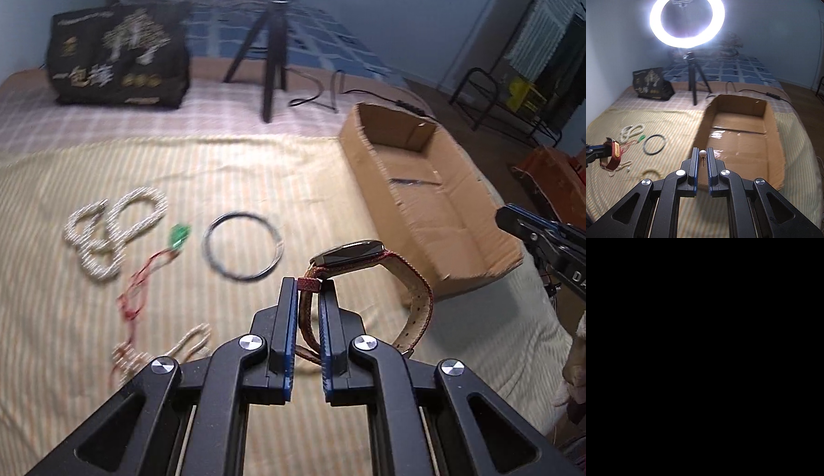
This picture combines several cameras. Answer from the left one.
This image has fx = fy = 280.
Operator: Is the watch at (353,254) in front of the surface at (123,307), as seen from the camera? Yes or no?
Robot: Yes.
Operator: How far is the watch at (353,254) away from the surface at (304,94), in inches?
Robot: The estimated distance from the surface at (304,94) to the watch at (353,254) is 16.9 in.
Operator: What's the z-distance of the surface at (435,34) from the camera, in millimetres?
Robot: From where the picture was taken, the surface at (435,34) is about 1418 mm away.
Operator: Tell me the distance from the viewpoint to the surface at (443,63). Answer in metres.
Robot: From the lens, the surface at (443,63) is about 1.625 m away.
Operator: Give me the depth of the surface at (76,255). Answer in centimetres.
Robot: The camera sees the surface at (76,255) at a depth of 20.2 cm.
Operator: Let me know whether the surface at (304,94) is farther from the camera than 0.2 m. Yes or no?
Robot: Yes.
